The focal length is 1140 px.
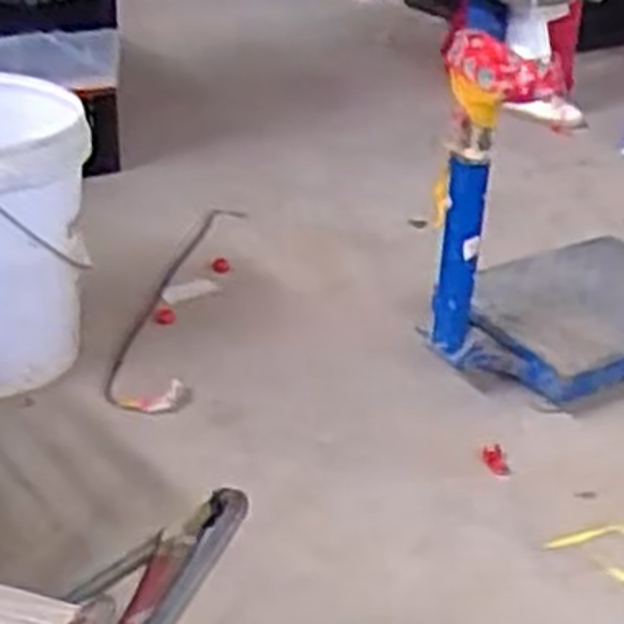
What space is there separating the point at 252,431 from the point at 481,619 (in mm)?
424

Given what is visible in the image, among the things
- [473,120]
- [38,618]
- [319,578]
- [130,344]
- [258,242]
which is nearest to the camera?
[38,618]

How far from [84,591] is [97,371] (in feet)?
2.110

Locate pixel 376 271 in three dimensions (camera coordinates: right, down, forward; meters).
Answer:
(0.106, -0.065, 1.858)

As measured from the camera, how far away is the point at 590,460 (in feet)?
4.921

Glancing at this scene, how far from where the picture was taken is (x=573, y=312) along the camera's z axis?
171.2cm

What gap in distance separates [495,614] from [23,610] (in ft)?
1.727

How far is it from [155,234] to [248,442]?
599 mm

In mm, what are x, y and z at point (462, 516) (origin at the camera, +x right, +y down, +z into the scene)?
(185, 252, 1389)

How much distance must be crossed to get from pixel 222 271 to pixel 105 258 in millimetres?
193

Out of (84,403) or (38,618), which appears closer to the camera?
(38,618)

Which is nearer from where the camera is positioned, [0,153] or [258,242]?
[0,153]

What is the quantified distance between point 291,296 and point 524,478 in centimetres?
56.4

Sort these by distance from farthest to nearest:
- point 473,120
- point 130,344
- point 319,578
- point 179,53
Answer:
point 179,53, point 130,344, point 473,120, point 319,578

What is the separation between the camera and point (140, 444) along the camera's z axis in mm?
1479

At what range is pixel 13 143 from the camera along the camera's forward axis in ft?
4.502

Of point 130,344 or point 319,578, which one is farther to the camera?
point 130,344

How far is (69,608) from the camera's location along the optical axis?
3.181 feet

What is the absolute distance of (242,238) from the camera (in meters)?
1.990

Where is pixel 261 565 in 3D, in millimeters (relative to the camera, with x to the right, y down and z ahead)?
(-56, 282, 1263)

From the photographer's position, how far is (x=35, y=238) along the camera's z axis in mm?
1442

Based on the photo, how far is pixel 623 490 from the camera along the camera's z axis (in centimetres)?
144.6

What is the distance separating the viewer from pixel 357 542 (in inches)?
52.22
